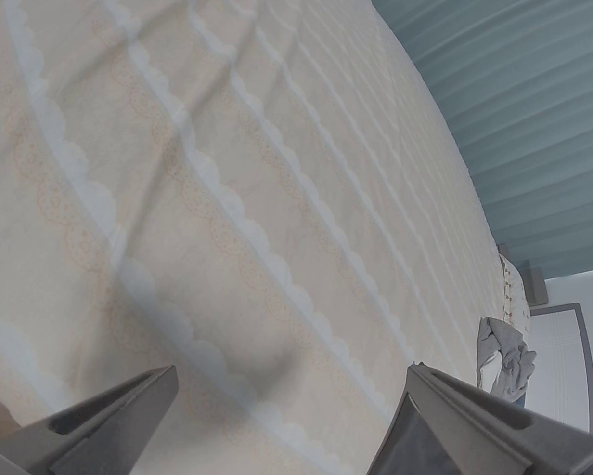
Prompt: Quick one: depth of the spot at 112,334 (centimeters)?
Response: 9.7

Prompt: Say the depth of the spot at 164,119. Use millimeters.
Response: 143

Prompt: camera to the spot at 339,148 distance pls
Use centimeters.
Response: 26.7

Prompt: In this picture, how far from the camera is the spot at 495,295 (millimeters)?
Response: 813

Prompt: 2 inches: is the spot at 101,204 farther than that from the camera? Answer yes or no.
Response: Yes

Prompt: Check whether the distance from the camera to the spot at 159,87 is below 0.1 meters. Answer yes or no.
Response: No

